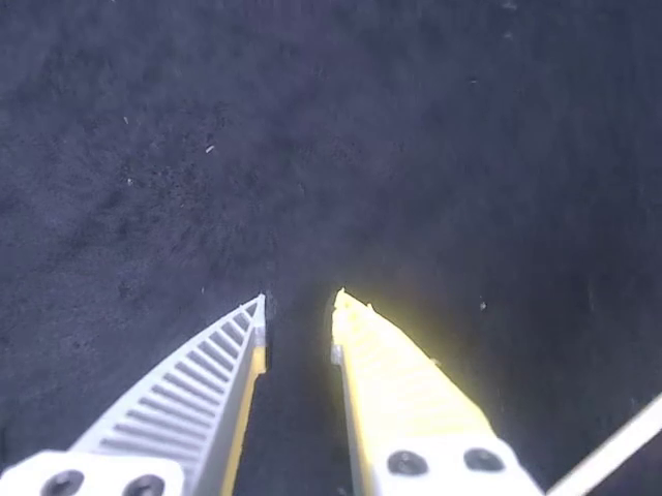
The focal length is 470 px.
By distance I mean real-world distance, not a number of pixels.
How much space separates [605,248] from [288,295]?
10.3cm

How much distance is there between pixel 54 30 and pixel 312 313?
0.117 meters

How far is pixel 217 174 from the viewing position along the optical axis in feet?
0.477

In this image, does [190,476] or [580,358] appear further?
[580,358]

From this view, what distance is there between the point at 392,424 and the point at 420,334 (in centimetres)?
6.7

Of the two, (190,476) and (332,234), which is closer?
(190,476)

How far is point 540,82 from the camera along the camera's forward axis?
15.0 cm

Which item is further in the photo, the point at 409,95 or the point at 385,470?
the point at 409,95

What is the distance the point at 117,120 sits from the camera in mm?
144

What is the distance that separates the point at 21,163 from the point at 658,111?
0.662ft

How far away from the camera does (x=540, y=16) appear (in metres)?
0.150

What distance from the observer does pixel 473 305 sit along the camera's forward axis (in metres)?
0.149

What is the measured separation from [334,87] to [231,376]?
0.094m

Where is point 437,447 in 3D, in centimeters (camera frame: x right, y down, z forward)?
(1.9, 3.4, 7.7)

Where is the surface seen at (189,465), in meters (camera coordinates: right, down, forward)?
(-0.020, 0.035, 0.075)

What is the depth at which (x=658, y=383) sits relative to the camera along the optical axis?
0.495 ft

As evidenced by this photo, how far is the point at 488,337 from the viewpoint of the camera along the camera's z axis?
149 millimetres

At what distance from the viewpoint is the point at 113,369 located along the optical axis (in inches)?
5.68

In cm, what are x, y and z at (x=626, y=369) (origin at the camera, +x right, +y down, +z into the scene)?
(9.8, 4.1, 15.1)

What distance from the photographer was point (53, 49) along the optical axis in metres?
0.143

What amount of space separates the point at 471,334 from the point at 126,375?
0.353 feet
